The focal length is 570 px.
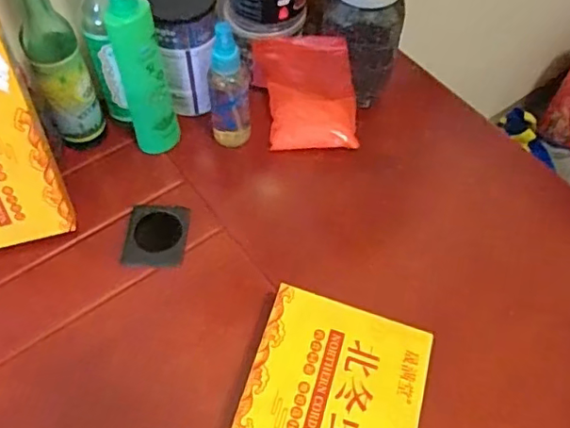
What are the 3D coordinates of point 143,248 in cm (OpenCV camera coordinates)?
(-13.4, 3.3, 53.7)

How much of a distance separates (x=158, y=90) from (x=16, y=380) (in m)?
0.284

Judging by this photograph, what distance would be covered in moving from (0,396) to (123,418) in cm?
10.3

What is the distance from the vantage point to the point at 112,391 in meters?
0.469

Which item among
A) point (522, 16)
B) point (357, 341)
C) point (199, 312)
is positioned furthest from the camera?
point (522, 16)

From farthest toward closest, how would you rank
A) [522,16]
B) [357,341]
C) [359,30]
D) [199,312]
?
[522,16]
[359,30]
[199,312]
[357,341]

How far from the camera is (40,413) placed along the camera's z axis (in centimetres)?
45.7

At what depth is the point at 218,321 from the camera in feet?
1.652

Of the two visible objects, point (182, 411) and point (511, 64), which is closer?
point (182, 411)

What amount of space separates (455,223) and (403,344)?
0.179 metres

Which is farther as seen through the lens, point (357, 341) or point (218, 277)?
point (218, 277)

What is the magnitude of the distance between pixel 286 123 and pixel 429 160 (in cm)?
16.2

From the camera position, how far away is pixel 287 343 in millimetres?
452

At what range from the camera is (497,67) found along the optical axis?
149.4cm

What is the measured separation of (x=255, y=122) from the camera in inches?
25.54

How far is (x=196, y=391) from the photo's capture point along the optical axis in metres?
0.477

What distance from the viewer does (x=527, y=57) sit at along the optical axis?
1.476 metres

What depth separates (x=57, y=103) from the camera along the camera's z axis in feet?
1.761

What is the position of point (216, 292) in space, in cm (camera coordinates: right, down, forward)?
(-6.2, 7.1, 51.6)

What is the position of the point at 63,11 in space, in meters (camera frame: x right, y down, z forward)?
(-0.209, -0.191, 0.534)

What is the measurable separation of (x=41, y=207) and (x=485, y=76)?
4.231 ft

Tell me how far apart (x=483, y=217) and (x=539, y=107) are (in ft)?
3.562
